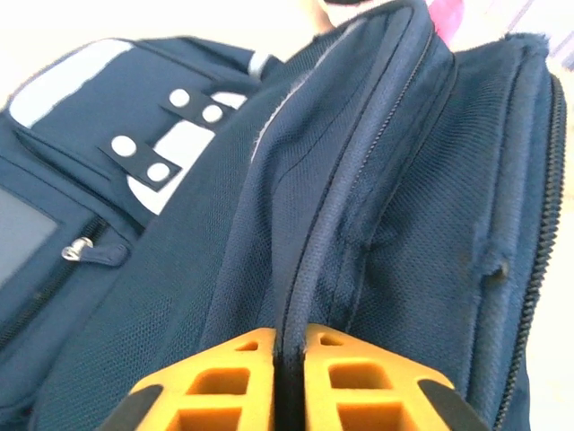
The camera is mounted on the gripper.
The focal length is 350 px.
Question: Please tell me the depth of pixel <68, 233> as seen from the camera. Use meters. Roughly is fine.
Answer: 0.22 meters.

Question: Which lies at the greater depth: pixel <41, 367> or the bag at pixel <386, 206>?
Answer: Pixel <41, 367>.

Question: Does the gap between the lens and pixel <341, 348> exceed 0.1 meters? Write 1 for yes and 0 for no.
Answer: 0

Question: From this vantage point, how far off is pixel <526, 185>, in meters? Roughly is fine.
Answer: 0.09 meters.

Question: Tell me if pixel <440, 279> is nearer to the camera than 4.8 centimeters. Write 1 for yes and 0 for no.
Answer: 0

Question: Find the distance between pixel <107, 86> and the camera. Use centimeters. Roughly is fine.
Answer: 27 centimeters.

